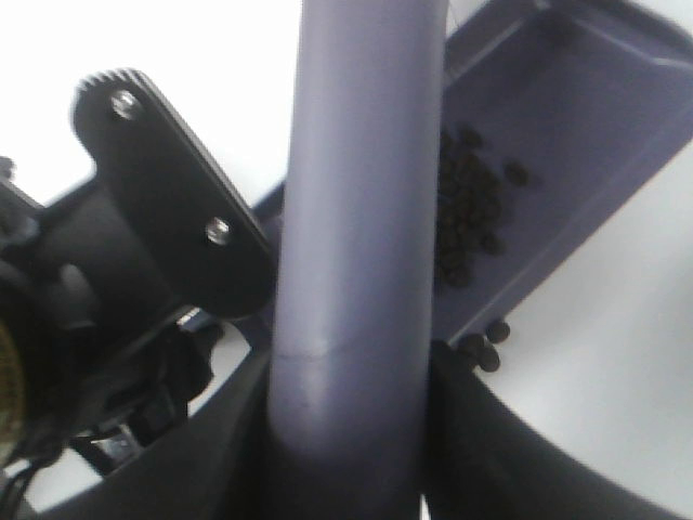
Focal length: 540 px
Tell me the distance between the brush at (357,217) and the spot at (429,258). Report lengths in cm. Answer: 1.7 centimetres
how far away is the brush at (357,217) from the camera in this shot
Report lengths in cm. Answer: 9.3 centimetres
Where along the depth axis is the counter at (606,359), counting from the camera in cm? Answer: 21.6 centimetres
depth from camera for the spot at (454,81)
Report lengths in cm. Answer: 23.6 centimetres
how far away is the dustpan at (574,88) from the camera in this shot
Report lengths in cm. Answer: 21.9 centimetres
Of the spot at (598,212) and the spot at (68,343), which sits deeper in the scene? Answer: the spot at (598,212)
